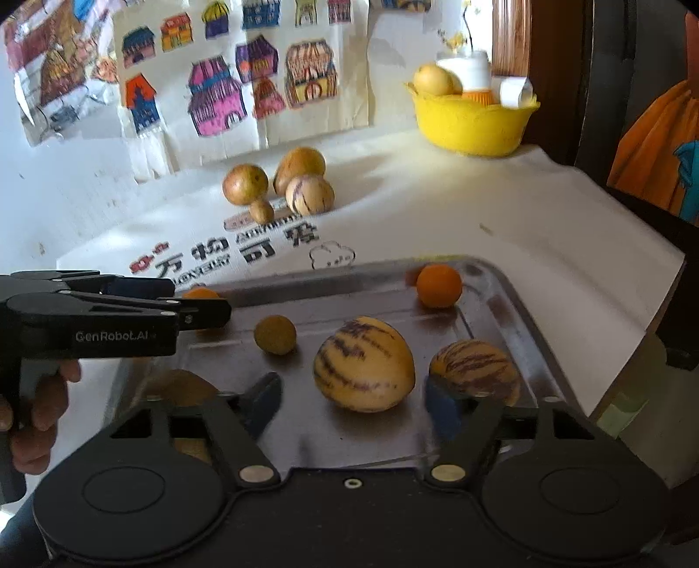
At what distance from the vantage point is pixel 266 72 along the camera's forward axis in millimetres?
357

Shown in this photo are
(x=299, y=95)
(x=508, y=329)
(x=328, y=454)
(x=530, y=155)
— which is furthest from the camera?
(x=530, y=155)

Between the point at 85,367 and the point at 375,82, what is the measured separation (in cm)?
55.2

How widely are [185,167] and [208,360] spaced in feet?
0.981

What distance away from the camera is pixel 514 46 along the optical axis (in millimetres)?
369

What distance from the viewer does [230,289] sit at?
0.252 metres

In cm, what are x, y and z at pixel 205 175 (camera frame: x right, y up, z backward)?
(-21.2, 18.2, -41.4)

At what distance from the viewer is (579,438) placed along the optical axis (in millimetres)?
64

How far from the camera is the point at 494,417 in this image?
0.077 m

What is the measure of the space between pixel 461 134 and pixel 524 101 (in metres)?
0.128

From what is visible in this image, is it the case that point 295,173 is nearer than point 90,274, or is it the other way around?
point 90,274

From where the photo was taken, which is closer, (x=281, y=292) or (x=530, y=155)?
(x=281, y=292)

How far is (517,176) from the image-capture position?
1.280ft

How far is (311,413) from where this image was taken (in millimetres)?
191

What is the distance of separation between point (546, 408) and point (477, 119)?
0.411m

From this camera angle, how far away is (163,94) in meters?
0.308

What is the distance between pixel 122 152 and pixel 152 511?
469 millimetres

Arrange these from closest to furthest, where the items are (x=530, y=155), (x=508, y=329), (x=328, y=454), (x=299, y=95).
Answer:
(x=328, y=454), (x=508, y=329), (x=299, y=95), (x=530, y=155)

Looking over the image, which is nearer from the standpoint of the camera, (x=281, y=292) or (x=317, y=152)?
(x=281, y=292)

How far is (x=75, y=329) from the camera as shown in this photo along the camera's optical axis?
97 millimetres

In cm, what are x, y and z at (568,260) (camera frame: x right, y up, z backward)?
(21.2, 4.0, -26.9)

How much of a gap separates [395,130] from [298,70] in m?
0.208

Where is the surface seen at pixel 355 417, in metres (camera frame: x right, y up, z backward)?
(0.002, -0.069, -0.188)
